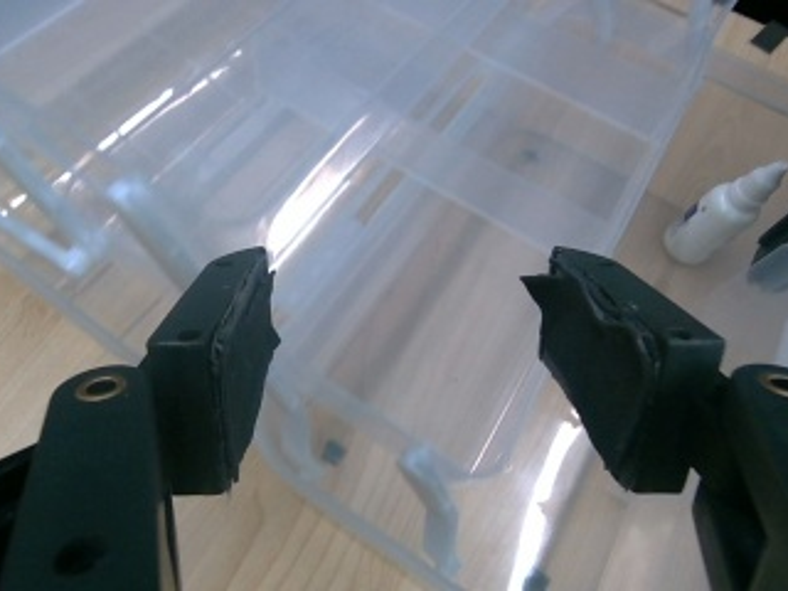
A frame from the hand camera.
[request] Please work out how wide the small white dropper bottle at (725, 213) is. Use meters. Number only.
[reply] 0.030
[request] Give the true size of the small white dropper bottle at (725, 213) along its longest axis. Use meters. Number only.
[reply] 0.082
